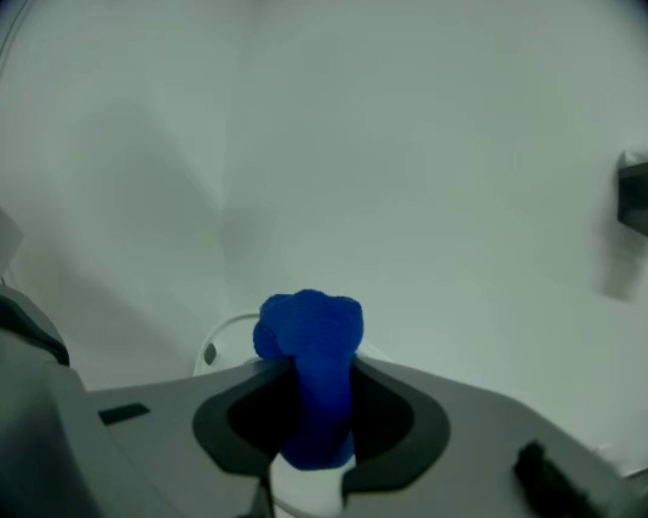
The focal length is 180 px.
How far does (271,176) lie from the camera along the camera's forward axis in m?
0.473

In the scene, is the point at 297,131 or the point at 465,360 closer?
the point at 465,360

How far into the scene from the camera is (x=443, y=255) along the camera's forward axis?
0.295 m

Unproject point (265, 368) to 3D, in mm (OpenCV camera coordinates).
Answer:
(-28, 53, 78)

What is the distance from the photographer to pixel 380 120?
310 millimetres

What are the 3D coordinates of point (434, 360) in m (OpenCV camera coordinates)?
(0.233, 0.211, 0.320)

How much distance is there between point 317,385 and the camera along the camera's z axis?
7.7cm

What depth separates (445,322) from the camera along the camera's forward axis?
30.3 centimetres

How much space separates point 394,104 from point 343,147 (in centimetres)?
13.7

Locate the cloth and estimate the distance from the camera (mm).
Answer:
(313,356), 82 mm

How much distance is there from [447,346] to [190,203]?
31.27 inches

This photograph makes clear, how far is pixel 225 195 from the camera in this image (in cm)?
58.4

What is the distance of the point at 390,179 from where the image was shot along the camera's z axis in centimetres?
32.5

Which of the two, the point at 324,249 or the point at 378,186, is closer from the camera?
the point at 378,186

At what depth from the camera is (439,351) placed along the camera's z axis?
0.314 metres

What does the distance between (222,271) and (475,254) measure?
0.759 m

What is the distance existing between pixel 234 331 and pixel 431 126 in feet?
1.462
